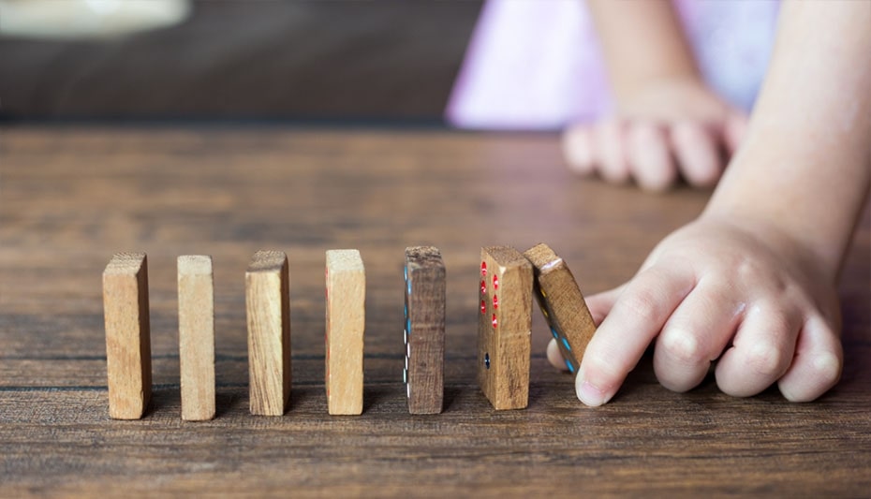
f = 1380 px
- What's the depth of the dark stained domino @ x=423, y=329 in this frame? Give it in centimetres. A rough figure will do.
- It's 38 cm away.
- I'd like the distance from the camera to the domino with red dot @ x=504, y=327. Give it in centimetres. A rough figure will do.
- Looks like 38 cm.
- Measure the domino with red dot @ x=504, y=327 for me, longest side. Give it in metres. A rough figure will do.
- My estimate is 0.04 m.
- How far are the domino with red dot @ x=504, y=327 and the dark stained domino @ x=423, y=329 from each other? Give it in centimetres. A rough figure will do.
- Estimated: 2 cm.
